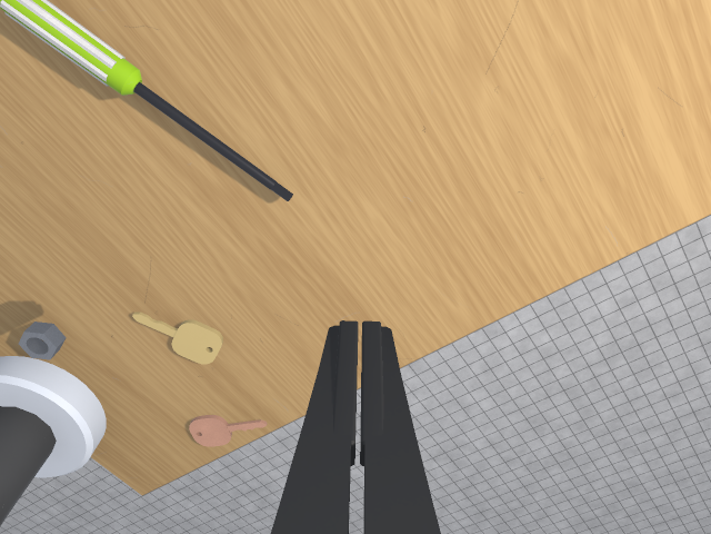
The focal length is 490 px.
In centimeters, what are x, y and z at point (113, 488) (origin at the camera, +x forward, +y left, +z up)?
(181.6, 90.2, -82.8)

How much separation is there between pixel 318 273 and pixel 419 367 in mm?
1265

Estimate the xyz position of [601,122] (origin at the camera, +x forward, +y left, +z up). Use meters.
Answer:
(0.218, -0.110, 0.064)

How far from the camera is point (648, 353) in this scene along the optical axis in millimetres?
1409

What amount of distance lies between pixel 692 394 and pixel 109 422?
1.680m

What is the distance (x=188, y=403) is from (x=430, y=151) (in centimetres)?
21.8

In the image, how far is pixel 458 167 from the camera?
0.755ft

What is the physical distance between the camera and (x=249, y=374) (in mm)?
299

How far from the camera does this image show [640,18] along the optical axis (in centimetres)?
19.7

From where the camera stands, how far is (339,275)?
262mm

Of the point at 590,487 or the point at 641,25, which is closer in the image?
the point at 641,25

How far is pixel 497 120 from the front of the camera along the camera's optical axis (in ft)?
0.718

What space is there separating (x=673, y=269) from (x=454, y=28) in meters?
1.339

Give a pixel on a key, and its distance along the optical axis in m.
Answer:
(188, 337), 0.283 m

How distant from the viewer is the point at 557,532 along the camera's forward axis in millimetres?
1832

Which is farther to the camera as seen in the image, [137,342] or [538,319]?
[538,319]

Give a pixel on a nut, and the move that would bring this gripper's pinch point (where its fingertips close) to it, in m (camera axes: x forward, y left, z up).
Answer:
[39, 345], offset (0.159, 0.189, -0.029)

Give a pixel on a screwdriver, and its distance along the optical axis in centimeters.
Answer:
(114,71), 20.3 centimeters

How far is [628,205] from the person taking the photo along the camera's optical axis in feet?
0.773

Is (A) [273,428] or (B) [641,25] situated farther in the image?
(A) [273,428]
